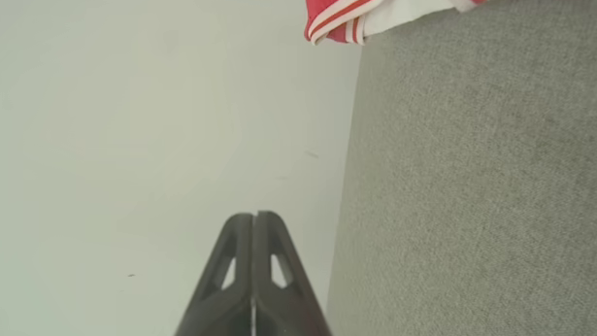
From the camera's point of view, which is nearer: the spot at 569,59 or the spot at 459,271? the spot at 569,59
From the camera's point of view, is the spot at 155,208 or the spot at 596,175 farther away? the spot at 155,208
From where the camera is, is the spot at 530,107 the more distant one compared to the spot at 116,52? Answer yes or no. no
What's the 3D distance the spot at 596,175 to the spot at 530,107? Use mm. 43 mm
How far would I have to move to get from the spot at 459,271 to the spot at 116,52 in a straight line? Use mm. 465 mm
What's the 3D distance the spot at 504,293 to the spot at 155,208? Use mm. 485 mm
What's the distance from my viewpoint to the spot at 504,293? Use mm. 201 mm
